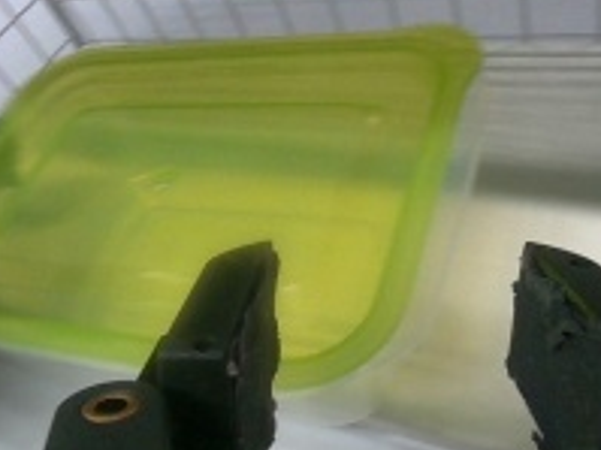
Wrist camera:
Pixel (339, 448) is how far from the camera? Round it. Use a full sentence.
The camera sees pixel (339, 448) at a depth of 0.18m.
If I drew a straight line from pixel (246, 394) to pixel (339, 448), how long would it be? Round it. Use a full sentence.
The straight-line distance between pixel (246, 394) and pixel (339, 448) is 0.11m.
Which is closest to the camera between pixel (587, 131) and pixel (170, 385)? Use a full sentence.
Checking pixel (587, 131) against pixel (170, 385), the one with less depth is pixel (170, 385).
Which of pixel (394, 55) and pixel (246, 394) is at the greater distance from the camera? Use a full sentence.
Out of pixel (394, 55) and pixel (246, 394), the one further from the camera is pixel (394, 55).
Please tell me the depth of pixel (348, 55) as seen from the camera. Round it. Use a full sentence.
Looking through the camera, pixel (348, 55) is about 0.20m away.
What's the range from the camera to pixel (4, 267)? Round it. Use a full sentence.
The estimated depth of pixel (4, 267) from the camera is 0.21m.
